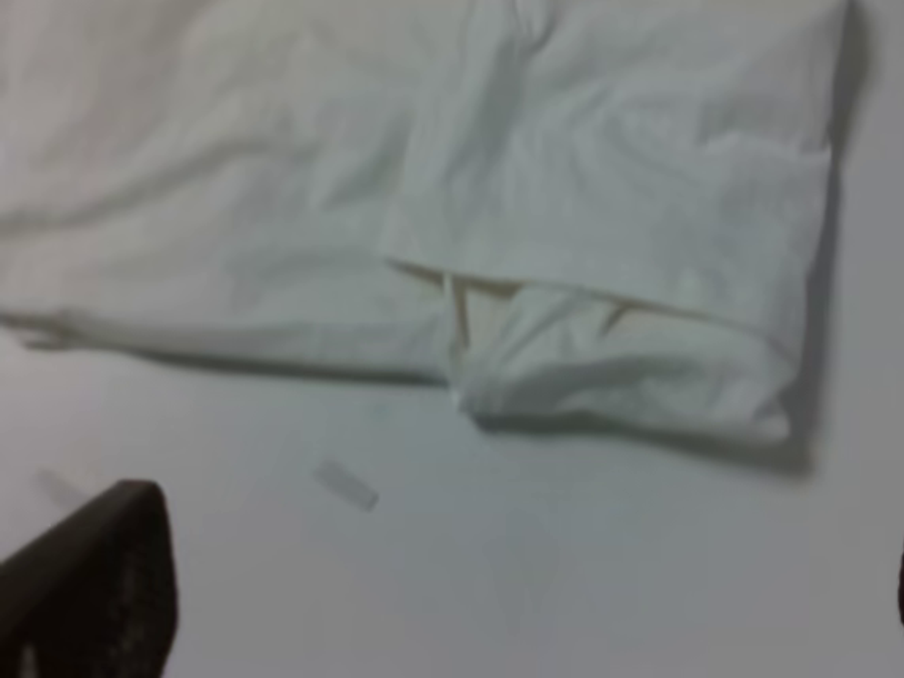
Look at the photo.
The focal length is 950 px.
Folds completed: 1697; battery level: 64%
Query: The spot near x=473, y=155 — depth, in inches? No need to be exact.
Result: 18 inches
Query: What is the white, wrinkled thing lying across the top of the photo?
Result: A piece of folded cloth
Query: Does reaching the spot near x=473, y=155 mean moving the hand left or right?
Result: Left
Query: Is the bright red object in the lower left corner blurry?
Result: It's blurry, but black, not red
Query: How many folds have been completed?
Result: 1697 folds have been completed.
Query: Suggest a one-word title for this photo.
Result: Folding
